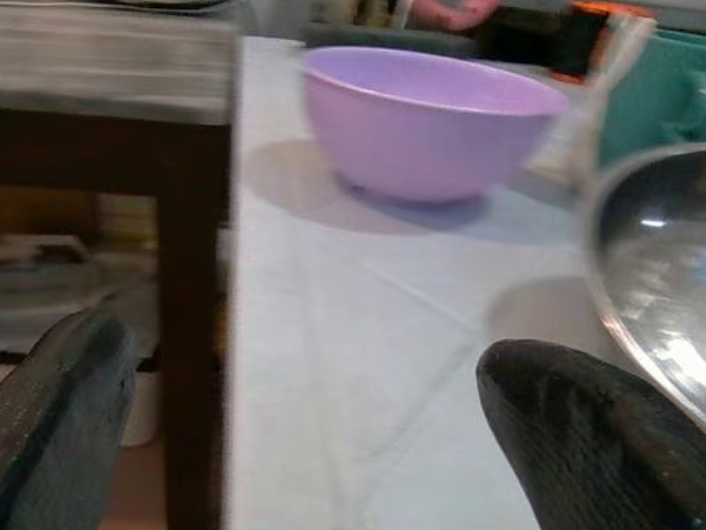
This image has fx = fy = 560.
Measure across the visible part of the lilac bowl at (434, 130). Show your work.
Real size ≈ 11.5 cm
Edge pixels: (306, 111), (534, 145)
Apparent size = √((534 - 306)² + (145 - 111)²) = 231 px
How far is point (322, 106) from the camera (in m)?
0.285
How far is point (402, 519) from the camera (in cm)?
14.2
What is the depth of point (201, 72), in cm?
49.9
